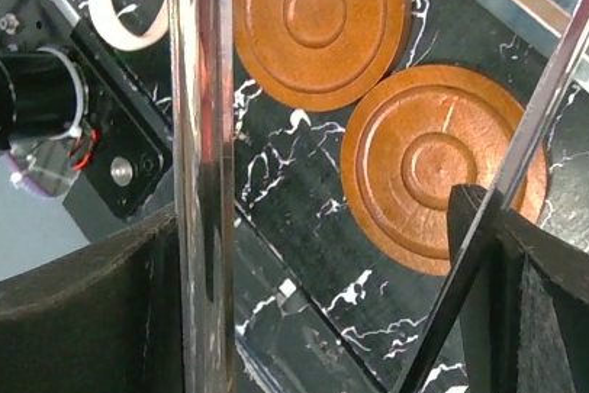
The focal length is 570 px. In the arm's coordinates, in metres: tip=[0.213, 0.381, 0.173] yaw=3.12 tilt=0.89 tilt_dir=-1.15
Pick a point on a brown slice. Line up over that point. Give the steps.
Brown slice: pixel (431, 131)
Going straight down, the gripper lands at: (484, 138)
Offset right in the picture ≈ -0.028 m
Offset up in the picture ≈ 0.001 m
Picture right, in the arm's axes = (cos(yaw), sin(yaw)) = (cos(3.12), sin(3.12)) = (-1.000, 0.022)
Picture up, in the arm's axes = (-sin(yaw), cos(yaw)) = (-0.022, -1.000)
Move = offset right * picture right + offset up * picture up = -0.028 * (-1.000, 0.022) + 0.001 * (-0.022, -1.000) = (0.028, -0.002) m
Target = tip + move = (0.213, 0.381) + (0.028, -0.002) = (0.241, 0.379) m
Distance to move = sqrt(0.028^2 + (-0.002)^2) = 0.028 m
Lined up before moving (within 0.02 m)? 0.028 >= 0.02, so no
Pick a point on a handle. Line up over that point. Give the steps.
Handle: pixel (106, 22)
Going straight down, the gripper lands at: (484, 138)
Offset right in the picture ≈ -0.173 m
Offset up in the picture ≈ 0.056 m
Picture right, in the arm's axes = (cos(yaw), sin(yaw)) = (cos(3.12), sin(3.12)) = (-1.000, 0.022)
Picture up, in the arm's axes = (-sin(yaw), cos(yaw)) = (-0.022, -1.000)
Move = offset right * picture right + offset up * picture up = -0.173 * (-1.000, 0.022) + 0.056 * (-0.022, -1.000) = (0.172, -0.060) m
Target = tip + move = (0.213, 0.381) + (0.172, -0.060) = (0.385, 0.321) m
Distance to move = sqrt(0.172^2 + (-0.060)^2) = 0.182 m
Lined up before moving (within 0.02 m)? 0.182 >= 0.02, so no
